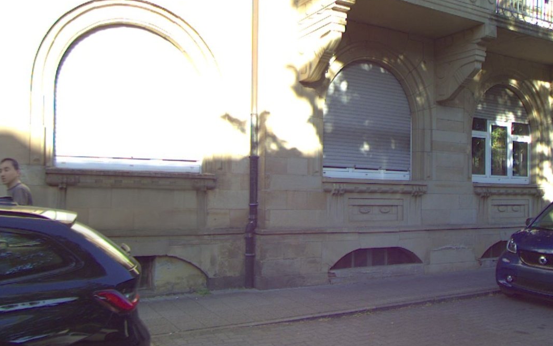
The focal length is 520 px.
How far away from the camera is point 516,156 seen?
38.5 ft

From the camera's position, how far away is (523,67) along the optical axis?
1096 cm

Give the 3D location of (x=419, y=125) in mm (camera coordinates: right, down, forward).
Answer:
(2662, -840, 9523)

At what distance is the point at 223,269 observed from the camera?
7684 millimetres

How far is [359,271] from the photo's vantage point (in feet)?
28.0

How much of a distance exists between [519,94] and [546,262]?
5.41 m

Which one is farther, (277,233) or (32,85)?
(277,233)

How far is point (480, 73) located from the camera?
1026cm

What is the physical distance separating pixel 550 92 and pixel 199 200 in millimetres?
8374

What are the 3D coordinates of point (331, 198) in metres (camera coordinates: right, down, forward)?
(0.91, 0.40, 8.37)

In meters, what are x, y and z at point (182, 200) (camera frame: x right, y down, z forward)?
(-1.36, 0.38, 7.48)

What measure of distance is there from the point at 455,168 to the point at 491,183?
99 cm

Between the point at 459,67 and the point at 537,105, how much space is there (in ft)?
11.1

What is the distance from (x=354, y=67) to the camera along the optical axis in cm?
906

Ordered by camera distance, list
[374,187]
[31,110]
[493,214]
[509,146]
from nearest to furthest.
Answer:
[31,110], [374,187], [493,214], [509,146]

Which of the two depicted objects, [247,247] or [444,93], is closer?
[247,247]

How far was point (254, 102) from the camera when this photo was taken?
7.97 m

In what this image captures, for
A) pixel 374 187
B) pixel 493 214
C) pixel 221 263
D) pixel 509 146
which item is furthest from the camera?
pixel 509 146

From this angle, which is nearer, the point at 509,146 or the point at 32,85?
the point at 32,85

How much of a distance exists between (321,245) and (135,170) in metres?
3.09

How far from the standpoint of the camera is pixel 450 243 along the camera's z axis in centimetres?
967

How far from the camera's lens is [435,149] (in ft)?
31.5

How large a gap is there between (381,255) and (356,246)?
2.16ft
